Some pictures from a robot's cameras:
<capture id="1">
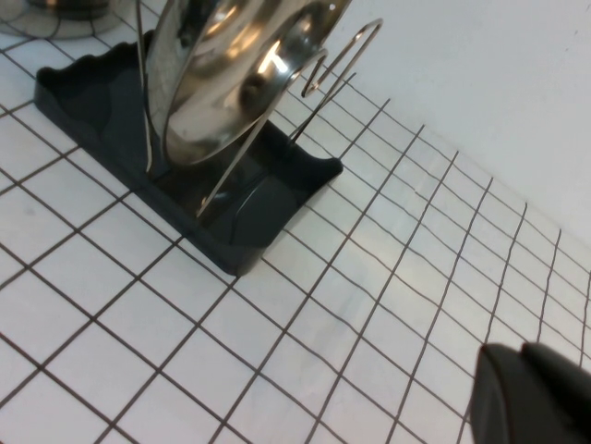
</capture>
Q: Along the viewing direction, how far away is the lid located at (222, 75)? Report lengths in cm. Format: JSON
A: {"estimate_cm": 38.7}
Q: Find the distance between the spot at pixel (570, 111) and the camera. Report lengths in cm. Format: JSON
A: {"estimate_cm": 57.8}
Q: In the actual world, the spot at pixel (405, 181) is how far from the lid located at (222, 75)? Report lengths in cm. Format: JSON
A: {"estimate_cm": 24.6}
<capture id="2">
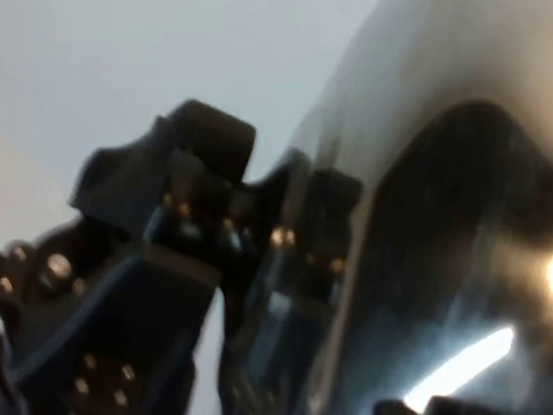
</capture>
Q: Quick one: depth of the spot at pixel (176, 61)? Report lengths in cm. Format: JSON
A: {"estimate_cm": 101.3}
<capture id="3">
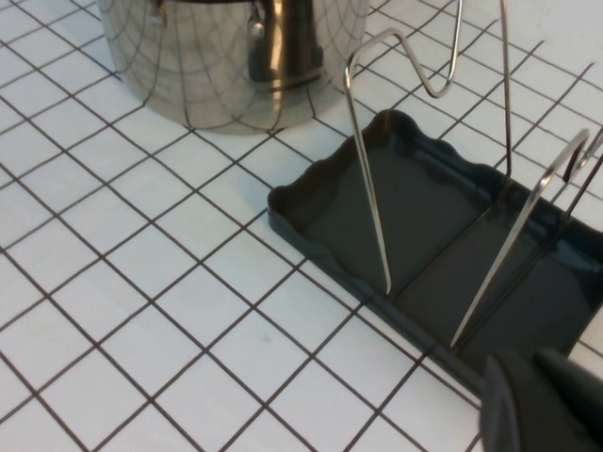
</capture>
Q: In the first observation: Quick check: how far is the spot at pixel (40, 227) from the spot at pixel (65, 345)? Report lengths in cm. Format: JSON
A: {"estimate_cm": 8.1}
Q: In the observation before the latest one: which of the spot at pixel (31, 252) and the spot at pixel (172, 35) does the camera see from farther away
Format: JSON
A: {"estimate": "spot at pixel (172, 35)"}
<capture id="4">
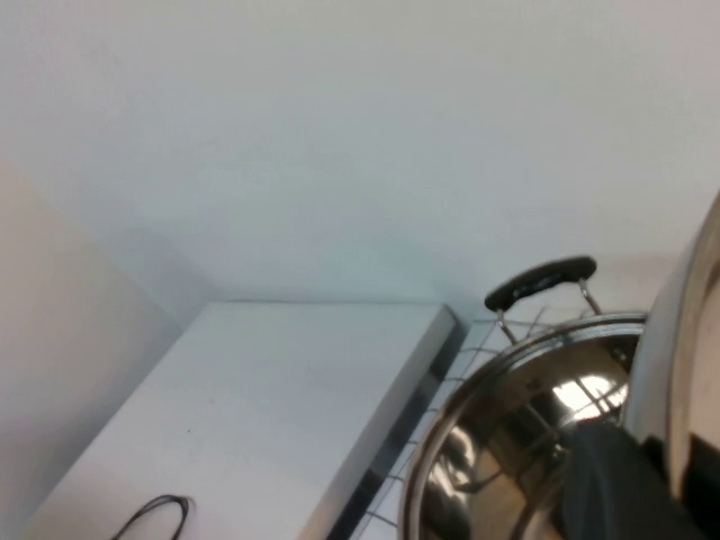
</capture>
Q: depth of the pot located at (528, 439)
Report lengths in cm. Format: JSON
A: {"estimate_cm": 50.7}
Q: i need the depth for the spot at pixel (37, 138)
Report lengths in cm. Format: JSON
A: {"estimate_cm": 110.5}
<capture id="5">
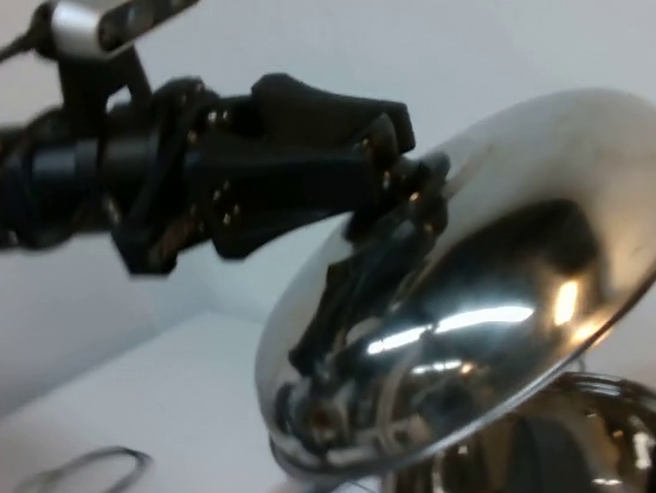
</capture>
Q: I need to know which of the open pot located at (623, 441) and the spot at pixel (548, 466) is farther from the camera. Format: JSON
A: {"estimate": "open pot located at (623, 441)"}
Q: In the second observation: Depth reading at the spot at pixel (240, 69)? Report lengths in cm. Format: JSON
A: {"estimate_cm": 95.2}
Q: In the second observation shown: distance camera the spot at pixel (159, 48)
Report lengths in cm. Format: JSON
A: {"estimate_cm": 101.5}
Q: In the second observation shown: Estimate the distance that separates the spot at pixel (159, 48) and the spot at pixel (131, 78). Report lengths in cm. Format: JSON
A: {"estimate_cm": 10.0}
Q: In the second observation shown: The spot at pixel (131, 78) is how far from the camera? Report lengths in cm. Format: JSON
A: {"estimate_cm": 109.8}
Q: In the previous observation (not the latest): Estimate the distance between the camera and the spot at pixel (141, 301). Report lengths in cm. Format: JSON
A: {"estimate_cm": 145.8}
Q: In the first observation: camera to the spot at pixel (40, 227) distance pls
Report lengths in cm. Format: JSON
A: {"estimate_cm": 35.0}
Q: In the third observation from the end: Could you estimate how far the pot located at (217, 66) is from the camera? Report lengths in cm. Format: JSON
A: {"estimate_cm": 38.5}
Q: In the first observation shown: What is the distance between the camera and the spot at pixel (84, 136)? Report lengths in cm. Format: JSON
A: {"estimate_cm": 39.2}
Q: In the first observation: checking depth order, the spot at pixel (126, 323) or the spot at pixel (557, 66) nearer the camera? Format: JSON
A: {"estimate": "spot at pixel (126, 323)"}
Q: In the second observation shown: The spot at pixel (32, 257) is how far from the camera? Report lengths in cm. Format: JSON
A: {"estimate_cm": 25.5}
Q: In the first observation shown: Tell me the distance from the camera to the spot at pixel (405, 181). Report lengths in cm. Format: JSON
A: {"estimate_cm": 56.3}
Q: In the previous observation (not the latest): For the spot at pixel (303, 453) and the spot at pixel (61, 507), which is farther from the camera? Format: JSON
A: {"estimate": "spot at pixel (61, 507)"}
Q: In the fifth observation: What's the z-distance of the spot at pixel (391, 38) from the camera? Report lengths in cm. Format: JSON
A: {"estimate_cm": 76.2}
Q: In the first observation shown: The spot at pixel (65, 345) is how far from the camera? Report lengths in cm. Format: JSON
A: {"estimate_cm": 31.4}
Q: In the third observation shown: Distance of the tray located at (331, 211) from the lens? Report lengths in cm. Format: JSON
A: {"estimate_cm": 40.3}
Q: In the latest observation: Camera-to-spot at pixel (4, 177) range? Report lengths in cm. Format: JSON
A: {"estimate_cm": 32.3}
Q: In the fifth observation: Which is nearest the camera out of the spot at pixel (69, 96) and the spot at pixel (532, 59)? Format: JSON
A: {"estimate": "spot at pixel (69, 96)"}
